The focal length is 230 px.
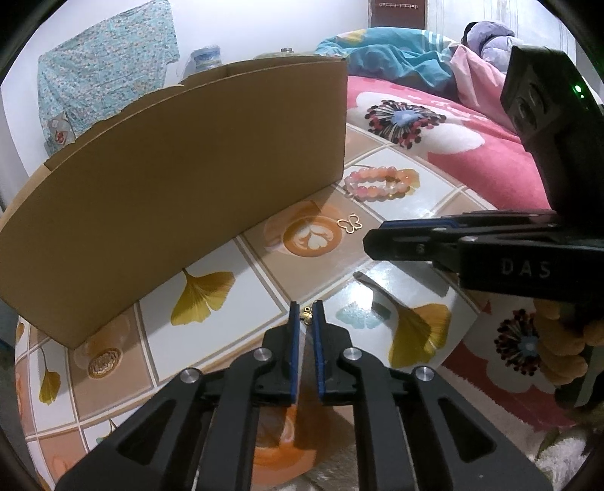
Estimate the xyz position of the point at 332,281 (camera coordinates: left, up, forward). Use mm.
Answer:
(-19, -16, 143)

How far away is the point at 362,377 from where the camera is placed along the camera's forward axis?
0.216ft

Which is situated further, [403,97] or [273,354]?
[403,97]

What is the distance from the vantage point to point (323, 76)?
0.120 meters

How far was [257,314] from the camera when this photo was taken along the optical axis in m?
0.131

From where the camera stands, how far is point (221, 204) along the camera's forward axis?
0.141 metres

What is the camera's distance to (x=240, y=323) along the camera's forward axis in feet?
0.421

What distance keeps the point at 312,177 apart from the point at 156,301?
15.4 cm

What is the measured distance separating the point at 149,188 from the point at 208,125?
0.045 metres

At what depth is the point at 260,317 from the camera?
130 millimetres

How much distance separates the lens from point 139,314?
0.434 ft

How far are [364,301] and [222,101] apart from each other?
137 mm

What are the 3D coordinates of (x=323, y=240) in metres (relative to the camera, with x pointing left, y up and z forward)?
(-0.015, 0.010, 0.163)

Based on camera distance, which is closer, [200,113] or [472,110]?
[200,113]

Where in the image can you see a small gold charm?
(307,315)

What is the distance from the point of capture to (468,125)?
240 millimetres

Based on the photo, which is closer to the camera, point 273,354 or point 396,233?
point 273,354

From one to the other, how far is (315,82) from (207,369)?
0.612 feet
